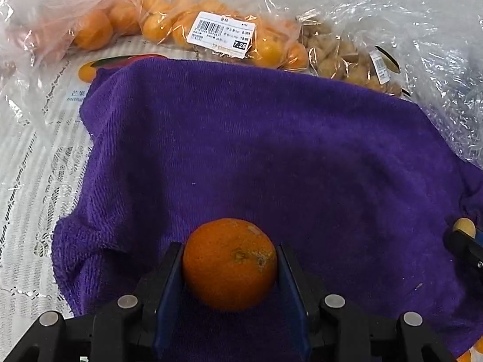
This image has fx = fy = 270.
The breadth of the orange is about 3.8 cm.
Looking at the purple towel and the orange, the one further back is the purple towel.
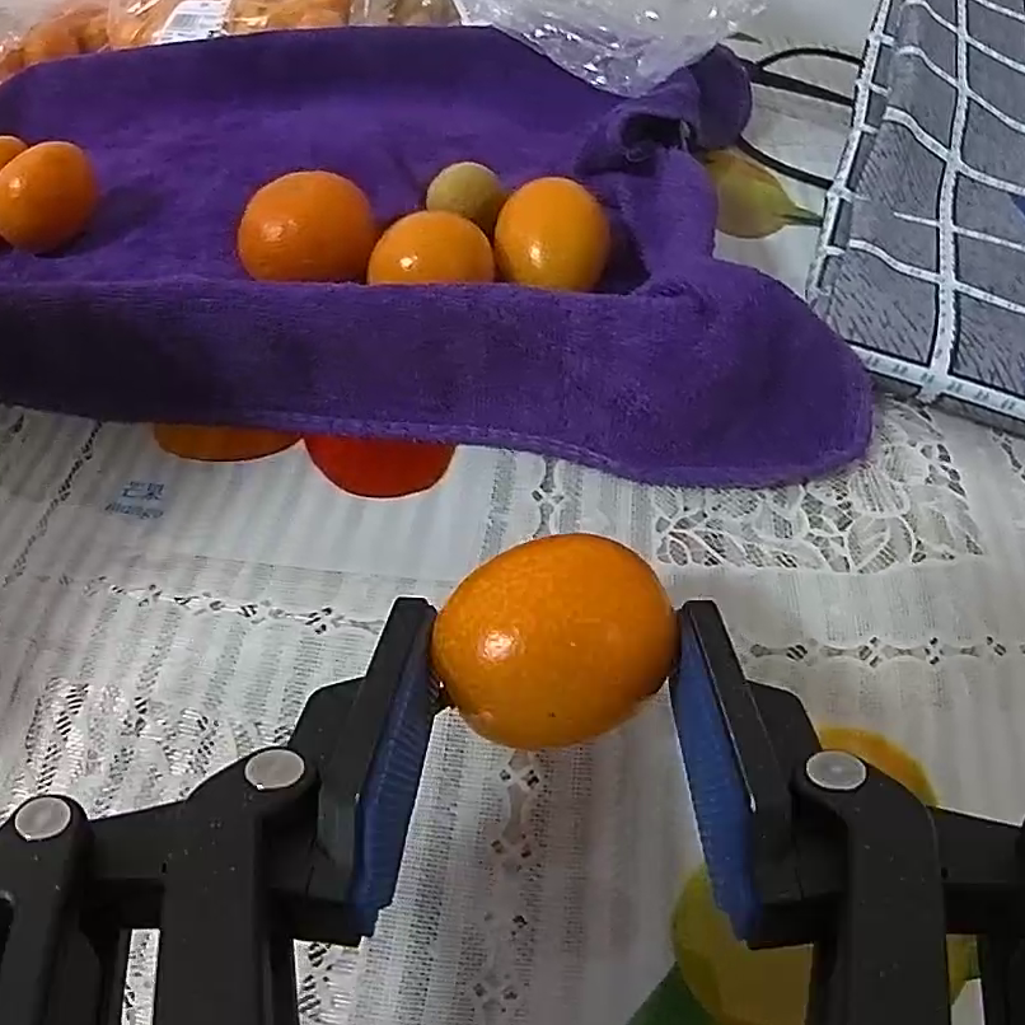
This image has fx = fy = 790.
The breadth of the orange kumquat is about 3.4 cm.
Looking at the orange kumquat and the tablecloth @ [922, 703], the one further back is the tablecloth.
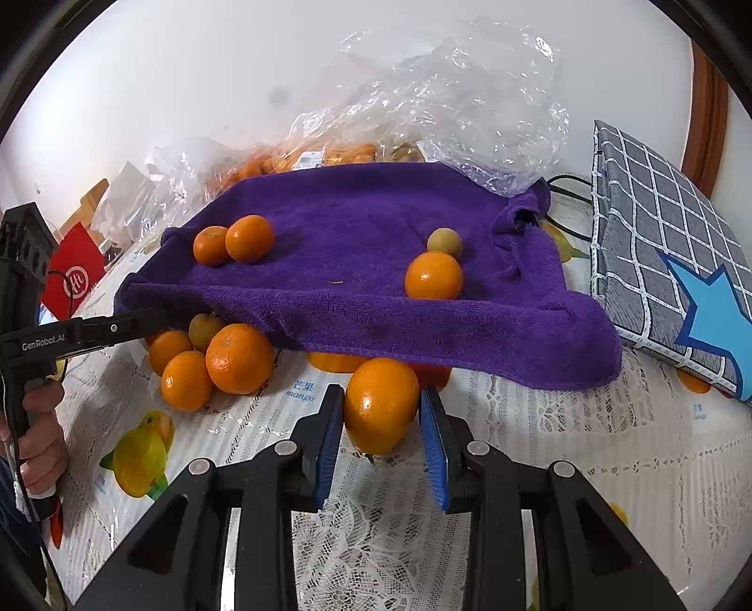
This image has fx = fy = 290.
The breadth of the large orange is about 2.9 cm.
